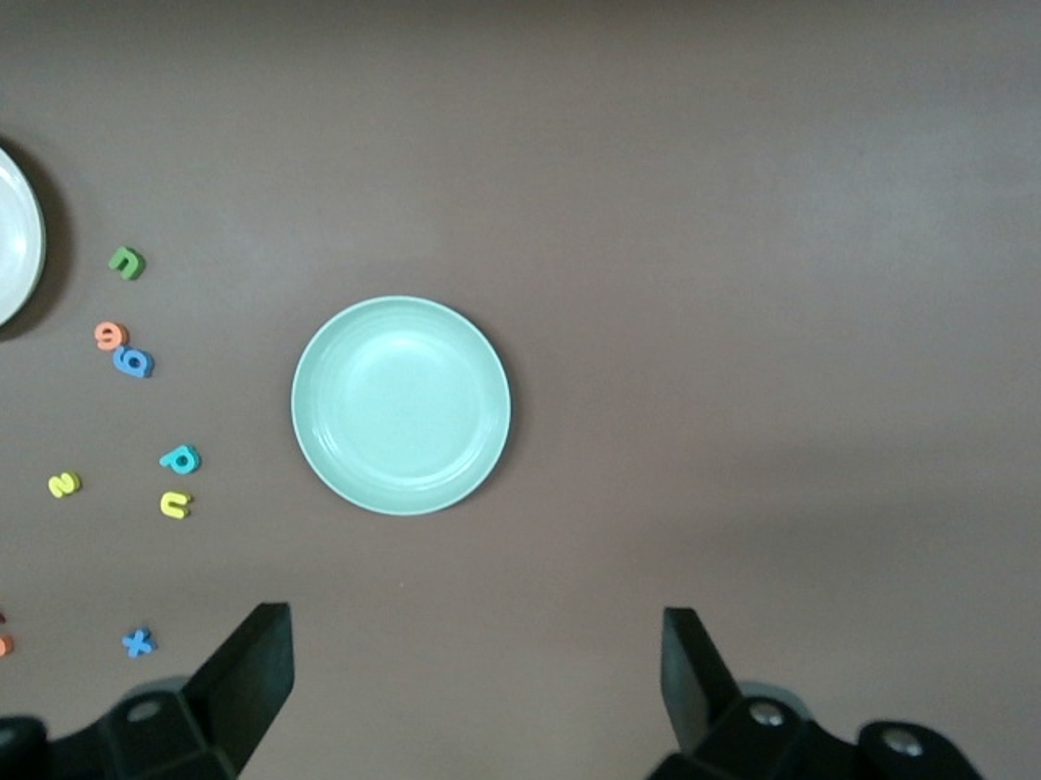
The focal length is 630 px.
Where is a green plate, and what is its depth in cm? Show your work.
Location: (399, 382)
Edge pixels: (291, 405), (509, 405)
Size in pixels = 509 - 291 = 218 px
True size ≈ 19.7 cm
Distance from the camera = focal length × true size / size in pixels = 630 × 19.7 / 218 = 56.9 cm
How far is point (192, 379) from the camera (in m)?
0.594
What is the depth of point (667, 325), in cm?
57.6
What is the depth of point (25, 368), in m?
0.597
